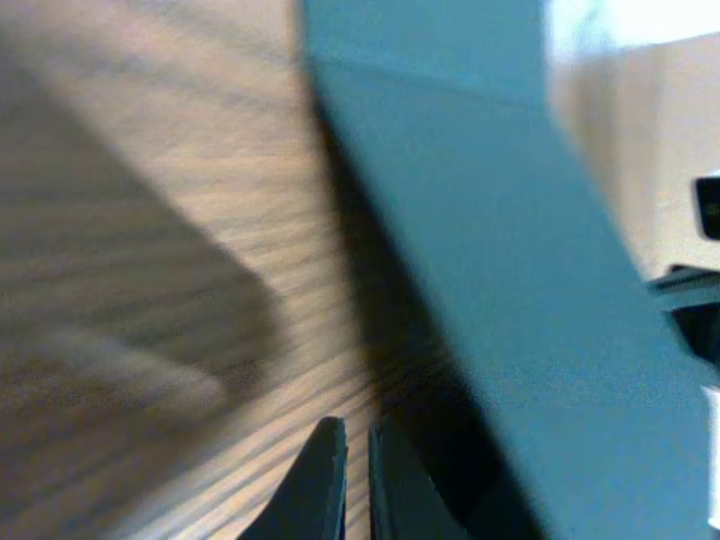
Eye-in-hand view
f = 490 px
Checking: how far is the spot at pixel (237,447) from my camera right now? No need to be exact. roughly 10cm
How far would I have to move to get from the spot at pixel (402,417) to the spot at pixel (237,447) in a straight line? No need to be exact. roughly 7cm
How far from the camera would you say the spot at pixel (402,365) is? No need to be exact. roughly 16cm
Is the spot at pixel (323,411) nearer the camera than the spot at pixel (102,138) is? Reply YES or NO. NO
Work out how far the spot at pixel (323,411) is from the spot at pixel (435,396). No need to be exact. roughly 6cm
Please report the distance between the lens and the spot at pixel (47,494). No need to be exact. roughly 8cm
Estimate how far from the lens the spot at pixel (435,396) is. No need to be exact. roughly 18cm
